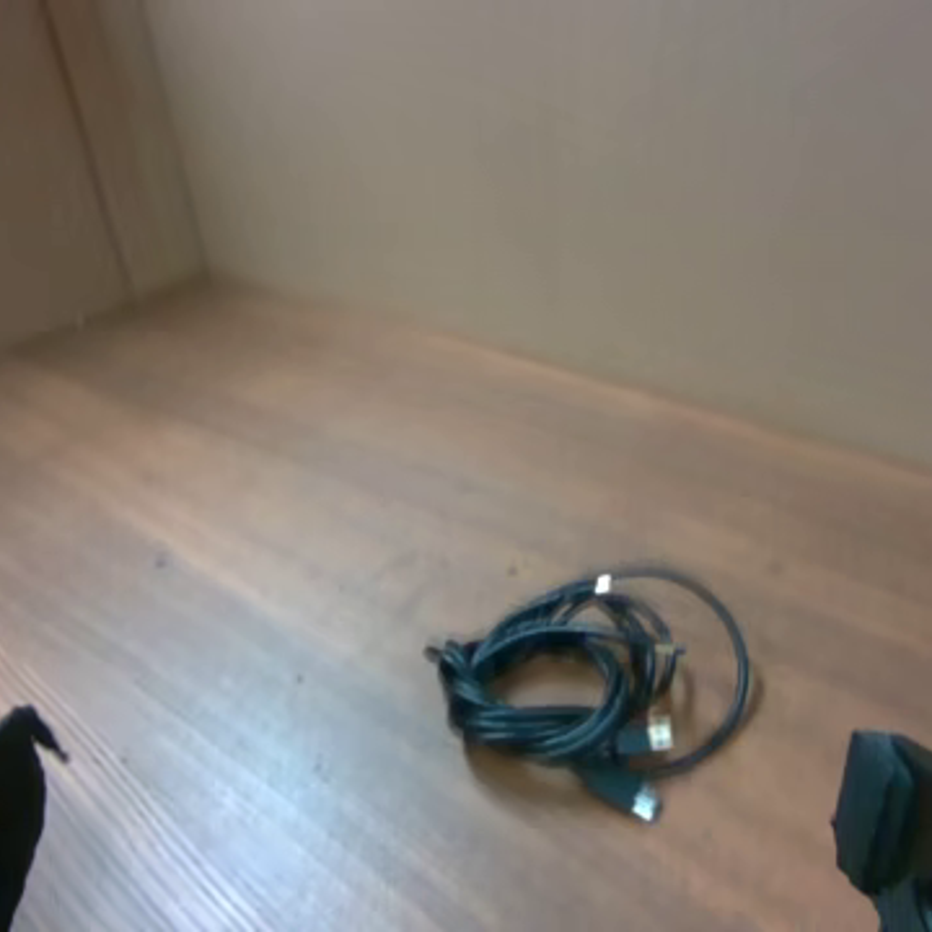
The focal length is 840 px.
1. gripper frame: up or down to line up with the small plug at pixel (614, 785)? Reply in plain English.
To aim directly at the small plug at pixel (614, 785), the end effector must shift, in its own frame, down.
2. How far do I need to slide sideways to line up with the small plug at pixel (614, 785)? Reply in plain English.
The left/right gap between the gripper fingers and the small plug at pixel (614, 785) measures 7.6 cm right.
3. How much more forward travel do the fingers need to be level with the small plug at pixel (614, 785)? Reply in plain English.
The approach depth from the fingertips to the small plug at pixel (614, 785) is about 23.5 cm.
